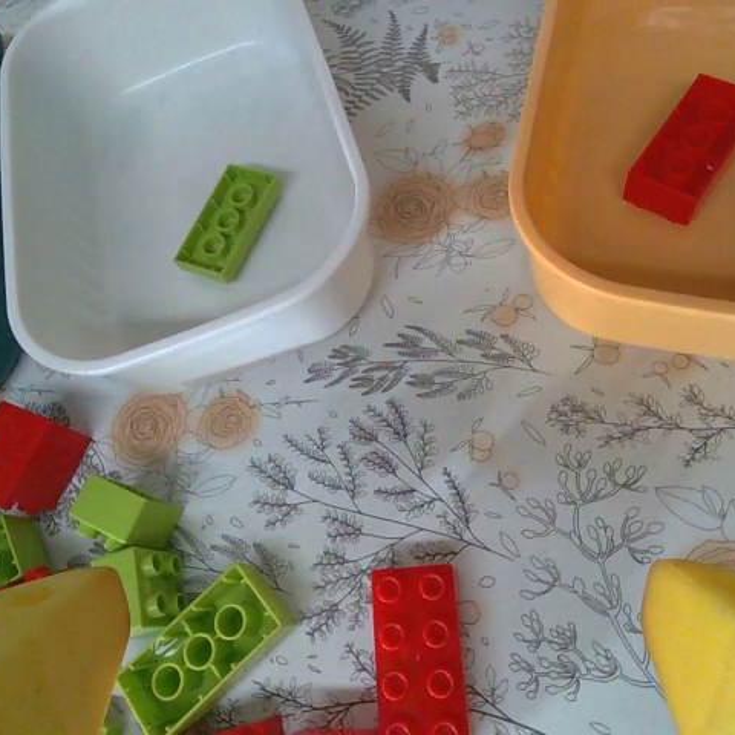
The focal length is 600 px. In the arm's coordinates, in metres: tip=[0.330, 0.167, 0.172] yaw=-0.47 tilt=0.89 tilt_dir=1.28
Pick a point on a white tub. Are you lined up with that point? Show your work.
White tub: at (133, 98)
Spot straight below the gripper: (469, 620)
Gap right in the image ≈ -0.184 m
Gap up in the image ≈ 0.307 m
Image right, in the arm's axes = (cos(yaw), sin(yaw)) = (cos(-0.47), sin(-0.47)) = (0.892, -0.453)
Image up, in the arm's axes = (-sin(yaw), cos(yaw)) = (0.453, 0.892)
Move = gap right × image right + gap up × image up = -0.184 × (0.892, -0.453) + 0.307 × (0.453, 0.892) = (-0.025, 0.357) m
Target = tip + move = (0.330, 0.167) + (-0.025, 0.357) = (0.305, 0.524) m
Length of the move = √((-0.025)² + 0.357²) = 0.358 m
Lined up (within 0.02 m)? 0.358 ≥ 0.02, so no
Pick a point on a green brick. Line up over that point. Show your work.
Green brick: at (239, 619)
Spot straight below the gripper: (469, 620)
Gap right in the image ≈ -0.091 m
Gap up in the image ≈ 0.002 m
Image right, in the arm's axes = (cos(yaw), sin(yaw)) = (cos(-0.47), sin(-0.47)) = (0.892, -0.453)
Image up, in the arm's axes = (-sin(yaw), cos(yaw)) = (0.453, 0.892)
Move = gap right × image right + gap up × image up = -0.091 × (0.892, -0.453) + 0.002 × (0.453, 0.892) = (-0.080, 0.043) m
Target = tip + move = (0.330, 0.167) + (-0.080, 0.043) = (0.250, 0.210) m
Length of the move = √((-0.080)² + 0.043²) = 0.091 m
Lined up to begin with (within 0.02 m)? 0.091 ≥ 0.02, so no
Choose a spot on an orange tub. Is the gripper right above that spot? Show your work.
Orange tub: at (599, 88)
Spot straight below the gripper: (469, 620)
Gap right in the image ≈ 0.089 m
Gap up in the image ≈ 0.251 m
Image right, in the arm's axes = (cos(yaw), sin(yaw)) = (cos(-0.47), sin(-0.47)) = (0.892, -0.453)
Image up, in the arm's axes = (-sin(yaw), cos(yaw)) = (0.453, 0.892)
Move = gap right × image right + gap up × image up = 0.089 × (0.892, -0.453) + 0.251 × (0.453, 0.892) = (0.193, 0.184) m
Target = tip + move = (0.330, 0.167) + (0.193, 0.184) = (0.523, 0.351) m
Length of the move = √(0.193² + 0.184²) = 0.267 m
Lined up (within 0.02 m)? 0.267 ≥ 0.02, so no
